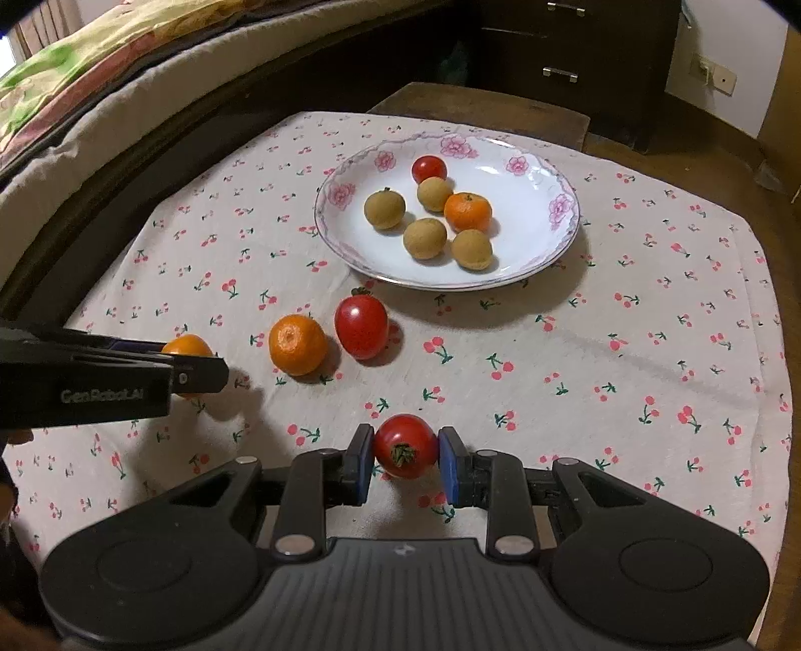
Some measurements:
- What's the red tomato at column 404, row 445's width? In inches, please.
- Best guess: 1.0 in.
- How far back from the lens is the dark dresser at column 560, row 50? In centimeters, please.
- The depth is 66.1 cm.
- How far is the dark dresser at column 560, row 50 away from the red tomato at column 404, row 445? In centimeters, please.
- I'd say 103.4 cm.
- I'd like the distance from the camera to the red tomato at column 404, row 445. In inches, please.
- 5.3 in from the camera.
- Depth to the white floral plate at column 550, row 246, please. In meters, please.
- That's 0.218 m.
